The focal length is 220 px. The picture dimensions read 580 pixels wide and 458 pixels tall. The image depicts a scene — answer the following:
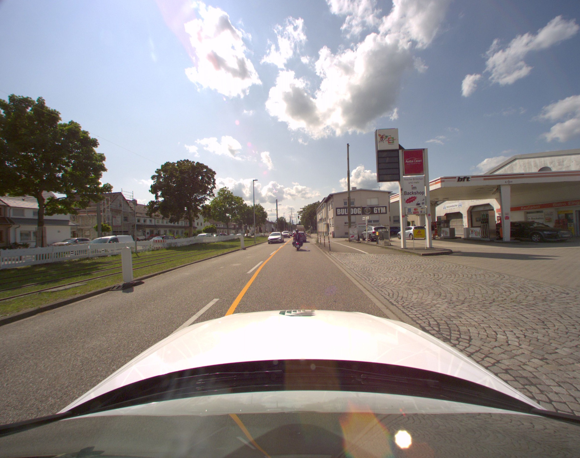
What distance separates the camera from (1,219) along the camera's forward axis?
79.3 feet

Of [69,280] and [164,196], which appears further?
[164,196]

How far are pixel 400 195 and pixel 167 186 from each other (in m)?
26.9

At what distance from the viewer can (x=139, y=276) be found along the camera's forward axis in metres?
7.73

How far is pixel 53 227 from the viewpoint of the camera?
2919cm

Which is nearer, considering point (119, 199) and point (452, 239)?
point (452, 239)

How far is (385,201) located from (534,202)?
18.0 meters

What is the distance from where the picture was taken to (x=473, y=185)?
53.0 feet

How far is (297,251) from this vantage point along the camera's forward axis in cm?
1516

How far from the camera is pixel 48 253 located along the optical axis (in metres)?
12.8

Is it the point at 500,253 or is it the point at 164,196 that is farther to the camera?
the point at 164,196

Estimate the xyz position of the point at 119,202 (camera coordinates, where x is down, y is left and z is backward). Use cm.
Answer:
(-461, 3225, -4018)

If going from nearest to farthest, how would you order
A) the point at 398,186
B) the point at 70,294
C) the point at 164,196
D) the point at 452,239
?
1. the point at 70,294
2. the point at 398,186
3. the point at 452,239
4. the point at 164,196

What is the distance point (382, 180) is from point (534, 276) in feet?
28.1

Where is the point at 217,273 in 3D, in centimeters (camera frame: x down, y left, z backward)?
(165, 281, -799)

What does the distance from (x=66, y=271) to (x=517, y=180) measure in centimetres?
2784

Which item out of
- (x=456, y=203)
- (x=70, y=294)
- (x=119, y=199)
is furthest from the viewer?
(x=119, y=199)

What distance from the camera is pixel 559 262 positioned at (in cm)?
758

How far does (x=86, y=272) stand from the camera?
31.7 feet

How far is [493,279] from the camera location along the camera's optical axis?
5.49m

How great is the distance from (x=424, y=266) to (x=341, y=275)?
3152mm

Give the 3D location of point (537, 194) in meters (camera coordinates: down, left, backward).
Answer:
(-3.14, -23.05, -20.51)

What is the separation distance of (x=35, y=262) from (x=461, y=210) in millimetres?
42206
